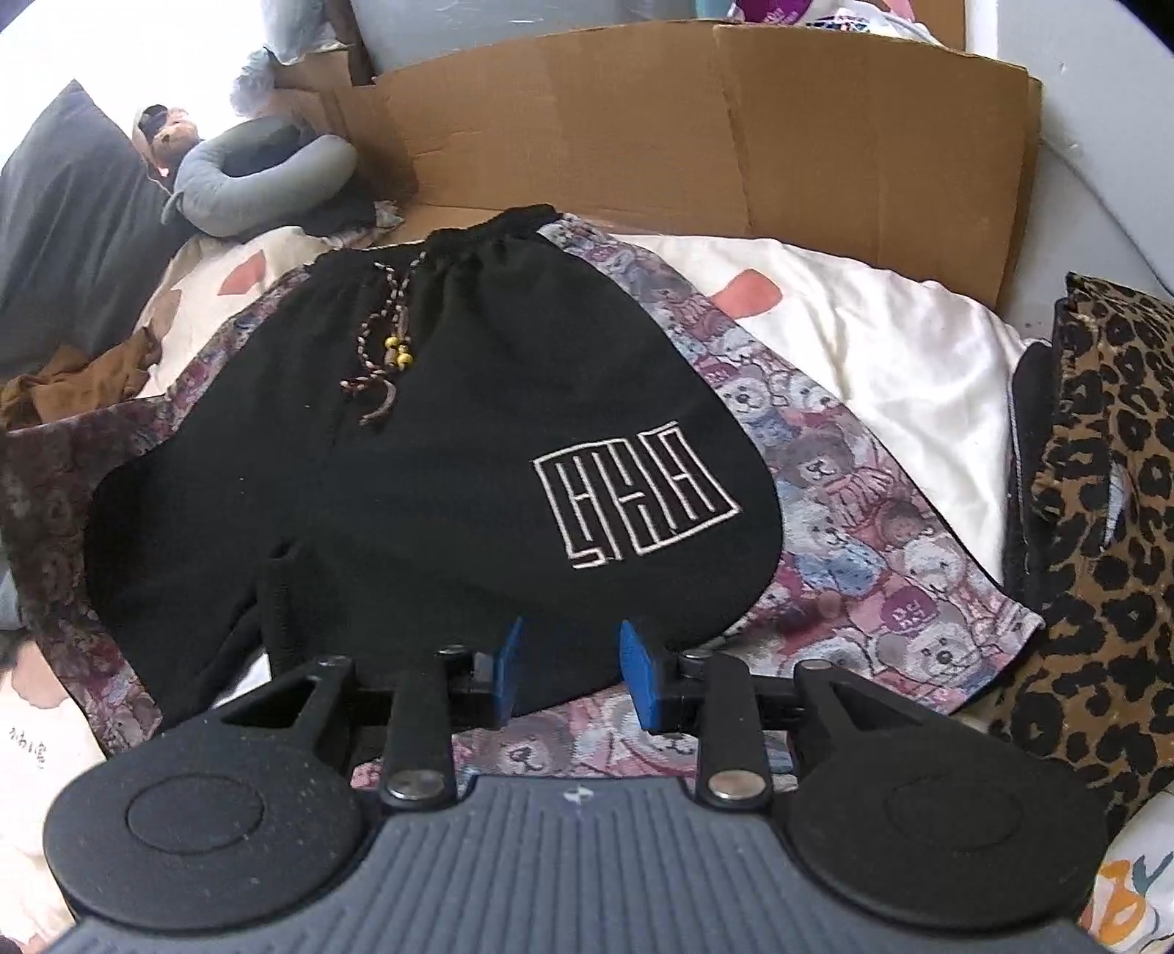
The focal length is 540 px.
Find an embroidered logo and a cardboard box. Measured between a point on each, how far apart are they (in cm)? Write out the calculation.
Embroidered logo: pixel (621, 498), depth ≈ 26.4 cm
Cardboard box: pixel (886, 153), depth ≈ 28.2 cm
Offset in the image plane ≈ 31.4 cm
Depth offset = 28.2 − 26.4 = 1.8 cm
Straight-line distance = √(offset in the image plane² + depth offset²) = √(31.4² + 1.8²) = 31.5 cm
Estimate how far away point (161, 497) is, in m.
0.35
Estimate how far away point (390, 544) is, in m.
0.27
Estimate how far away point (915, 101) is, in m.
0.23
